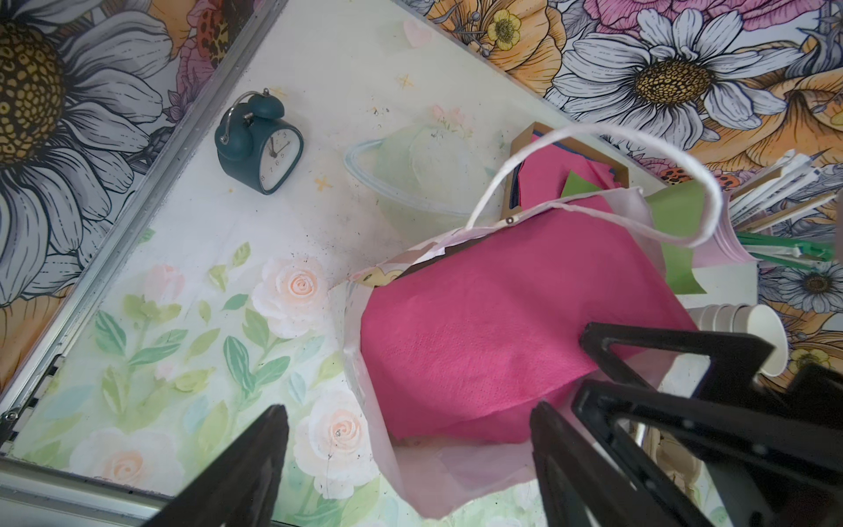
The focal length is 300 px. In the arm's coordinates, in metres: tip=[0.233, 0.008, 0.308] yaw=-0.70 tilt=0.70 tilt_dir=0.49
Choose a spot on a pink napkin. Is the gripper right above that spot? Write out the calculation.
Pink napkin: pixel (501, 328)
Where the gripper would land: (342, 339)
Offset right in the image ≈ 0.087 m
Offset up in the image ≈ 0.021 m
Image right, in the arm's axes = (cos(yaw), sin(yaw)) = (cos(-0.70), sin(-0.70)) = (0.765, -0.644)
Image up, in the arm's axes = (-sin(yaw), cos(yaw)) = (0.644, 0.765)
Move = offset right * image right + offset up * image up = 0.087 * (0.765, -0.644) + 0.021 * (0.644, 0.765) = (0.080, -0.040) m
Target = tip + move = (0.233, 0.008) + (0.080, -0.040) = (0.313, -0.032) m
Length of the move = sqrt(0.080^2 + (-0.040)^2) = 0.089 m
Lined up (within 0.02 m)? 0.089 >= 0.02, so no
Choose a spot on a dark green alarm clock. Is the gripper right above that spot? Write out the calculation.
Dark green alarm clock: pixel (259, 149)
Where the gripper would land: (342, 339)
Offset right in the image ≈ -0.096 m
Offset up in the image ≈ 0.188 m
Image right, in the arm's axes = (cos(yaw), sin(yaw)) = (cos(-0.70), sin(-0.70)) = (0.765, -0.644)
Image up, in the arm's axes = (-sin(yaw), cos(yaw)) = (0.644, 0.765)
Move = offset right * image right + offset up * image up = -0.096 * (0.765, -0.644) + 0.188 * (0.644, 0.765) = (0.048, 0.206) m
Target = tip + move = (0.233, 0.008) + (0.048, 0.206) = (0.281, 0.214) m
Length of the move = sqrt(0.048^2 + 0.206^2) = 0.212 m
Lined up (within 0.02 m)? 0.212 >= 0.02, so no
